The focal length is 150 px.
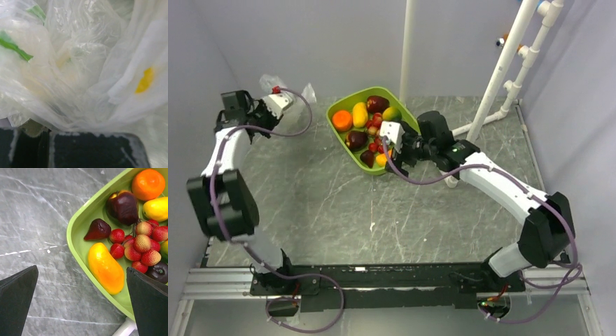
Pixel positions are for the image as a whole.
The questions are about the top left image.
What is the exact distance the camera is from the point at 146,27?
273 mm

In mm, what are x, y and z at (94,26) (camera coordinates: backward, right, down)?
(-292, 19, -108)

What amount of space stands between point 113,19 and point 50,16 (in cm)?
12.2

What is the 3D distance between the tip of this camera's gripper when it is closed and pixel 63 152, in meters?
0.119

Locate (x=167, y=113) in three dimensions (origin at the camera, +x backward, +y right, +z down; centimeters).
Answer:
(-27.0, 13.6, 4.9)

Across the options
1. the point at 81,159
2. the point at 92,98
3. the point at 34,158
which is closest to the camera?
the point at 81,159

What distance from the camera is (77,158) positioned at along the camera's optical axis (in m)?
0.030

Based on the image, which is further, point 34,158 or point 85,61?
point 85,61

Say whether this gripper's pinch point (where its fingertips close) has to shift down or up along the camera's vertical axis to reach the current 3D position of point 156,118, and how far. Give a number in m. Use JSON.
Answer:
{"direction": "down", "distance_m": 0.039}

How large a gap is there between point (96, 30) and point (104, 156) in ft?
0.931

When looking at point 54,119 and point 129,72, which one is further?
point 129,72

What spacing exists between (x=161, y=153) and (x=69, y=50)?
9.25 inches

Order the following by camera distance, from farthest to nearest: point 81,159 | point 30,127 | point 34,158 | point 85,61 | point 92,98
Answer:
point 85,61
point 92,98
point 30,127
point 34,158
point 81,159

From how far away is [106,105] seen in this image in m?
0.263

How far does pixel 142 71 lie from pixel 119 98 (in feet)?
0.192

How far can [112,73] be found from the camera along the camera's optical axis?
0.271 m

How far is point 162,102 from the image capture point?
0.879 feet

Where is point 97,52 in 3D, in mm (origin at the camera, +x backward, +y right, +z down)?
(-284, 24, -57)

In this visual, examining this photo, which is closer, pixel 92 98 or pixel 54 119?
pixel 54 119

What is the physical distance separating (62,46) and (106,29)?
0.089m

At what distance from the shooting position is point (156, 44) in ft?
0.869

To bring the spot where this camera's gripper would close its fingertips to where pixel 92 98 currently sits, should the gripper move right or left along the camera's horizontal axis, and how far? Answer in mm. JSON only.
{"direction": "right", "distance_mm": 41}

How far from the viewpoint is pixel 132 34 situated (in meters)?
0.279

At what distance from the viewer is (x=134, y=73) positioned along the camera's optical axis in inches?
10.38

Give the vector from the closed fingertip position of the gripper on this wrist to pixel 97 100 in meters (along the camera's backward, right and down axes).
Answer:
(-0.113, 0.050, 0.008)

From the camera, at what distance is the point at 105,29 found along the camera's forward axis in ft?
0.955

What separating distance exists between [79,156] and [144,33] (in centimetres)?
28.1
